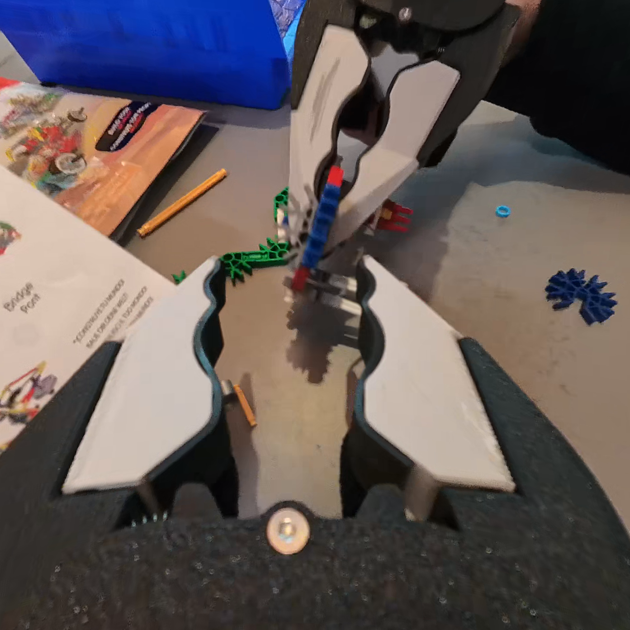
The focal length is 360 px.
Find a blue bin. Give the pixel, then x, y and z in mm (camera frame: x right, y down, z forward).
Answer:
(143,19), at (-140, -240, 276)

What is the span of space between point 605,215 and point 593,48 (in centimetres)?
11.0

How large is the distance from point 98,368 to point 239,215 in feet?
0.695

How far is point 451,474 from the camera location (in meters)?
0.065

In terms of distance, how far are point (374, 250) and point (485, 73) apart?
0.121 metres

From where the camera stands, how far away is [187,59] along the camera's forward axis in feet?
0.985

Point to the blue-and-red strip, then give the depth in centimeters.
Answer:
(324,221), 13.9 centimeters

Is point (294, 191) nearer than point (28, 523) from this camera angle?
No

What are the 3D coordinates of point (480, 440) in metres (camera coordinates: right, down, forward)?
(0.030, 0.023, 0.071)

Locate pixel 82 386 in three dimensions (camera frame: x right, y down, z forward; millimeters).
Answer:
(-50, 15, 76)

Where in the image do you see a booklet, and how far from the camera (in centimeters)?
[96,155], 28.4 centimeters

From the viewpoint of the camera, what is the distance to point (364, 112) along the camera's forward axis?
20.4 cm

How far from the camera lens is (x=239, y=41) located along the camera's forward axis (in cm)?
27.7

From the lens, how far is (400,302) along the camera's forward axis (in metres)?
0.107

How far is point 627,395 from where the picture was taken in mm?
212

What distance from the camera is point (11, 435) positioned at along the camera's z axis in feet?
0.318

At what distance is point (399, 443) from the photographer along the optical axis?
0.228 ft

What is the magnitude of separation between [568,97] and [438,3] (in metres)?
0.161
